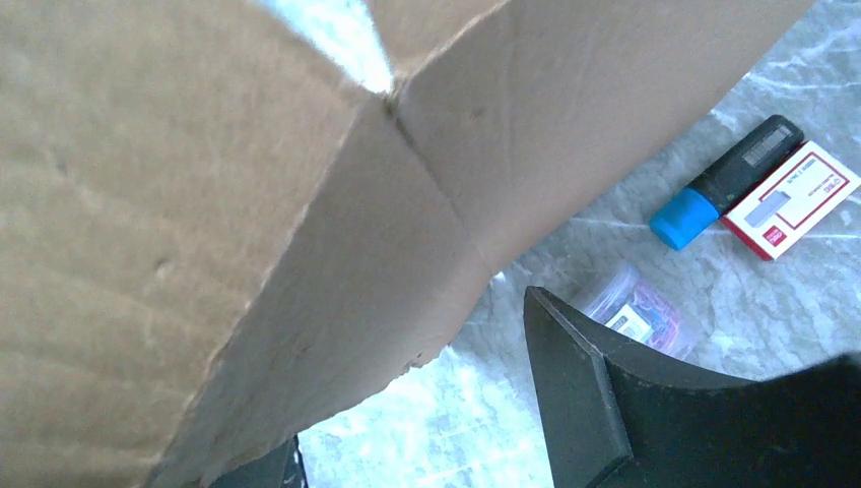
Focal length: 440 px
Q: Taking max over x of the image's centre point and the blue cap at (688, 214), which would be picked, the object or the centre?
A: the object
Q: To slide the small red-and-white box at (811, 182) to the horizontal centre of the photo, which way should it move, right or left?
A: left
